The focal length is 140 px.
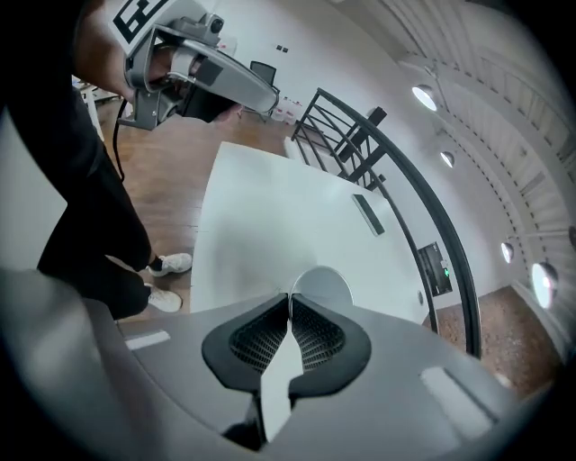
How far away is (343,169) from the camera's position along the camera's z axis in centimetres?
104.3

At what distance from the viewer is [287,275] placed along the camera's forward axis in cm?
21.1

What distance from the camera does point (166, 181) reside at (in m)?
0.983

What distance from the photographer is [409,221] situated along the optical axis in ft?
13.312

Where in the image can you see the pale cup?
(323, 286)

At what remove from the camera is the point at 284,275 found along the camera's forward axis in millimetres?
208

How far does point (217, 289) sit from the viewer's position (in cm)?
15.8

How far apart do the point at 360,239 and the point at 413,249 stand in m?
0.462

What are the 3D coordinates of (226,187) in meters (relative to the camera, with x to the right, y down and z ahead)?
(-0.119, -0.073, 0.236)

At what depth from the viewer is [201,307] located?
0.453 feet

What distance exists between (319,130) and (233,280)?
1.732 meters

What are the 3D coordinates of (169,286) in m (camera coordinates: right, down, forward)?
(-0.774, 0.388, 0.663)

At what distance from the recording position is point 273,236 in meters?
0.233

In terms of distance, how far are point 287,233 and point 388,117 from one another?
15.409 feet

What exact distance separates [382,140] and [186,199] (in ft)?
5.203

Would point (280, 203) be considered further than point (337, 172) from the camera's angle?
No

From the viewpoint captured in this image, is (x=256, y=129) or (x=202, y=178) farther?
(x=256, y=129)

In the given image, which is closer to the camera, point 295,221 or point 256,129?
point 295,221
